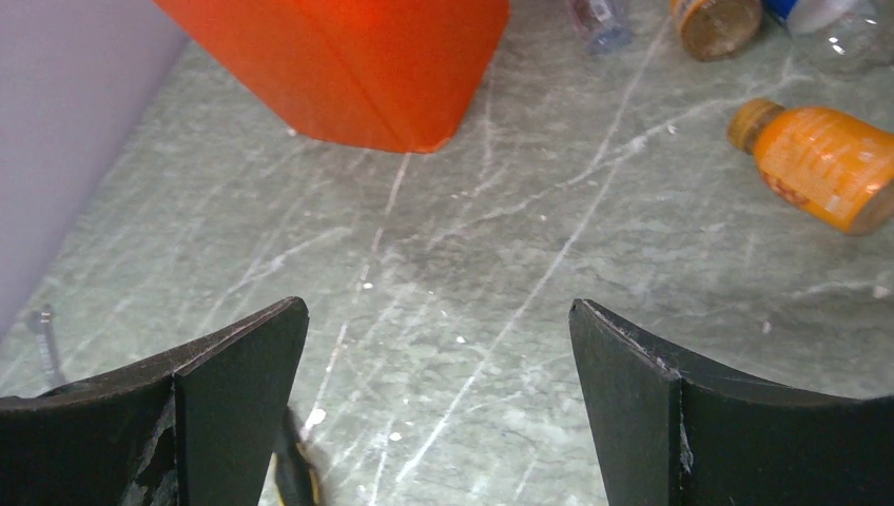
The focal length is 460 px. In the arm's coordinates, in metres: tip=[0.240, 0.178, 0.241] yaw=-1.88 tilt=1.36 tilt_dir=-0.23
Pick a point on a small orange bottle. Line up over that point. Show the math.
Small orange bottle: pixel (823, 155)
Where the gripper would land: (555, 408)
Gap right in the image ≈ 0.201 m
Gap up in the image ≈ 0.144 m
Image right, in the arm's axes = (cos(yaw), sin(yaw)) = (cos(-1.88), sin(-1.88)) = (-0.304, -0.953)
Image up, in the arm's axes = (-sin(yaw), cos(yaw)) = (0.953, -0.304)
Move = gap right × image right + gap up × image up = 0.201 × (-0.304, -0.953) + 0.144 × (0.953, -0.304) = (0.076, -0.235) m
Goal = tip + move = (0.240, 0.178) + (0.076, -0.235) = (0.316, -0.057) m
Distance to move = √(0.076² + (-0.235)²) = 0.247 m
Lined up before moving (within 0.02 m)? 0.247 ≥ 0.02, so no
